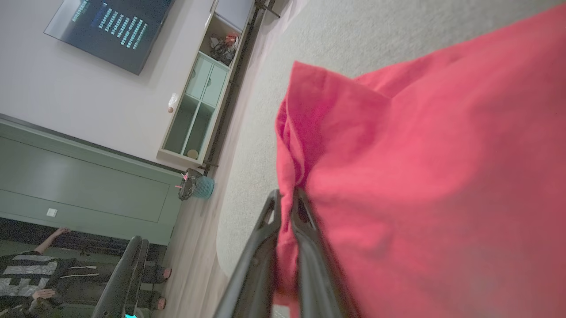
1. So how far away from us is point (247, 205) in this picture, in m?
0.299 m
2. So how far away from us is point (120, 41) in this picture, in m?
1.872 m
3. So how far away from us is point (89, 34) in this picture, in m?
1.761 m
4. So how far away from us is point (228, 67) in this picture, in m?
2.205 m
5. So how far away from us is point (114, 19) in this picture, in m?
1.850 m
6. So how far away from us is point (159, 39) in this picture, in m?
2.084 m
